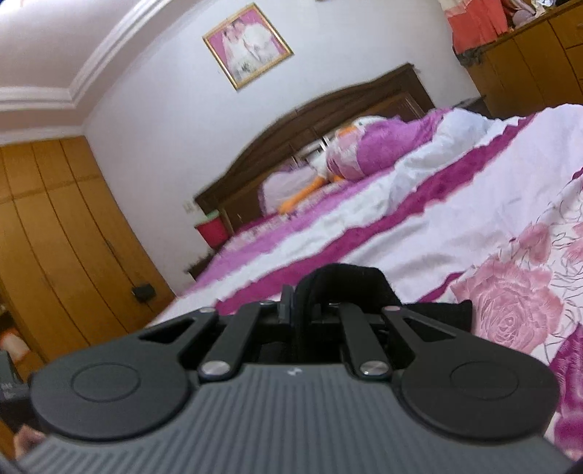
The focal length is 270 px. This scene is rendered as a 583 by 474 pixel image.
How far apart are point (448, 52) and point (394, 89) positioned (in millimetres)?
668

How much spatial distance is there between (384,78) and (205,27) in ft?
5.419

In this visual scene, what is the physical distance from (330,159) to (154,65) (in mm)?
2143

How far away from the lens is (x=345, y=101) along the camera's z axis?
1.896 m

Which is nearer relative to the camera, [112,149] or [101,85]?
[101,85]

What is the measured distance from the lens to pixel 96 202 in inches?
87.21

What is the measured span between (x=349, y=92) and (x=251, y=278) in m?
1.705

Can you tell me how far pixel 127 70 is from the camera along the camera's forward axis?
2014 mm

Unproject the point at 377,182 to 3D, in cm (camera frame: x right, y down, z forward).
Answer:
(21.4, -11.3, 68.3)

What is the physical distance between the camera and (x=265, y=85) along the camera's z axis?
1986 millimetres

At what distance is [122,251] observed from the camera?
2.285 m

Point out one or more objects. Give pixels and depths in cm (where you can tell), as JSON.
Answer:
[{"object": "wardrobe", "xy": [55, 237]}, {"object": "black garment", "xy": [350, 281]}, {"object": "plush toy", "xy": [364, 150], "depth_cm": 97.5}]

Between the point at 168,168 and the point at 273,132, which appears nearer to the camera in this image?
the point at 273,132

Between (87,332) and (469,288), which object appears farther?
(87,332)

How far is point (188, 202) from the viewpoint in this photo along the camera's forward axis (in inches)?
92.94

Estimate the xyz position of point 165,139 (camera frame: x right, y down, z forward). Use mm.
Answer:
(-1209, -804, 2232)

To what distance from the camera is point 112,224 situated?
230.8 cm

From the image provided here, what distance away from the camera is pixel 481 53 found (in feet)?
4.289
